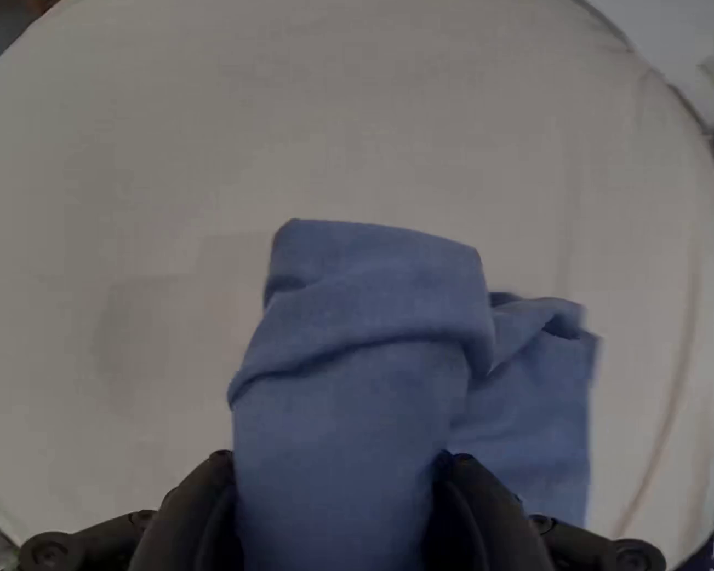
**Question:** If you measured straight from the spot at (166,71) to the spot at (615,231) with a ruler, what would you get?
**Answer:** It comes to 0.409 m.

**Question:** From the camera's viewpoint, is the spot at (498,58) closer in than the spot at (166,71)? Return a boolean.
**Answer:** false

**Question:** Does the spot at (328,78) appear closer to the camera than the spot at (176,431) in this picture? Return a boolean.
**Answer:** false

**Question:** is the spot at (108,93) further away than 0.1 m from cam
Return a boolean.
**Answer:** true

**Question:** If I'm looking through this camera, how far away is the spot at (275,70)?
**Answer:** Close to 0.198 m.

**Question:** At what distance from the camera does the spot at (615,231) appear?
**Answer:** It's 0.220 m away.

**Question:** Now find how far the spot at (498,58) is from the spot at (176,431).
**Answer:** About 0.419 m, straight-line.

